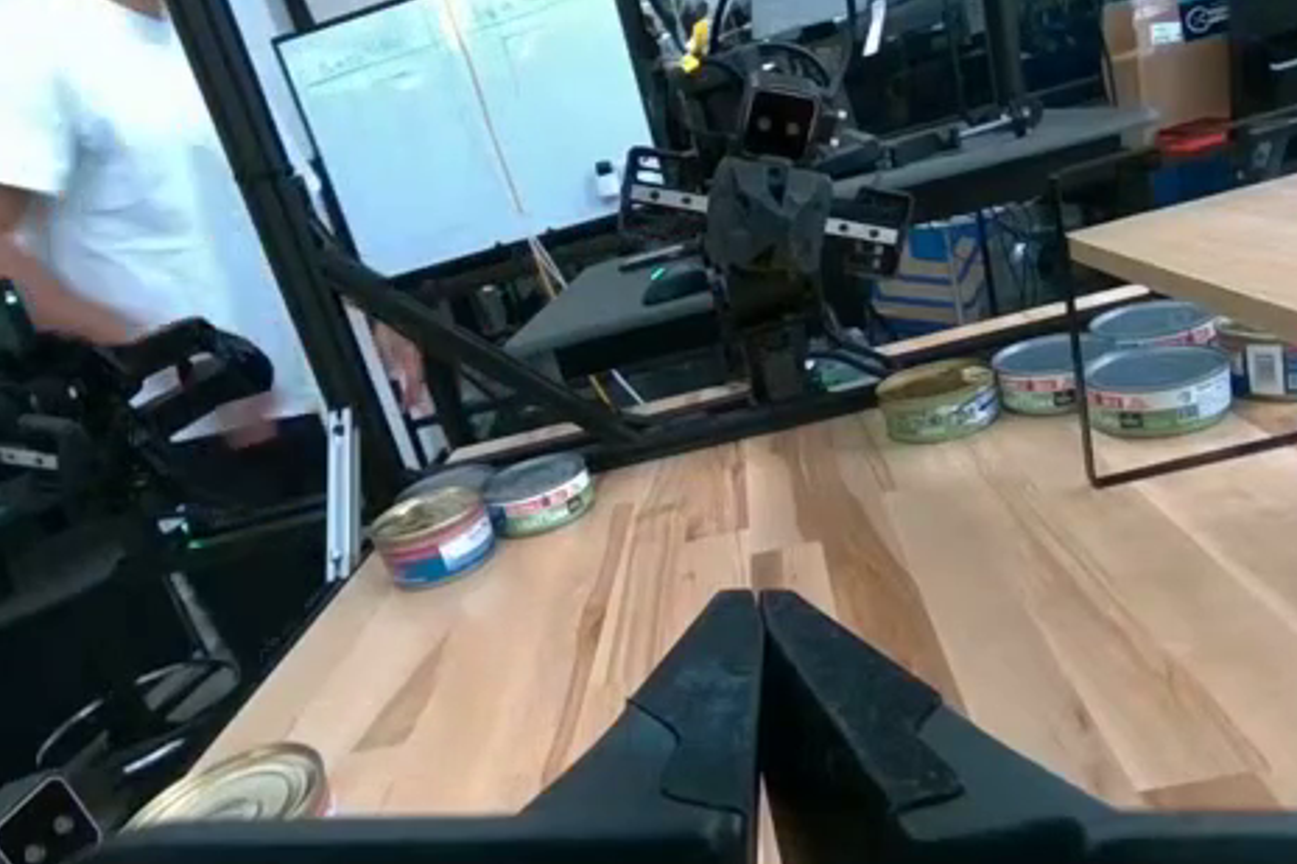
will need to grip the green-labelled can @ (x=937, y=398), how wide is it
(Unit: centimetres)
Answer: 8 centimetres.
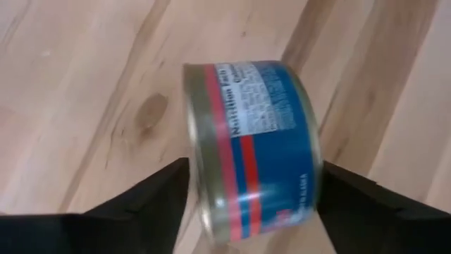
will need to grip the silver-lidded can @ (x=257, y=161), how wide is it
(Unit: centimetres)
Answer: 4 centimetres.
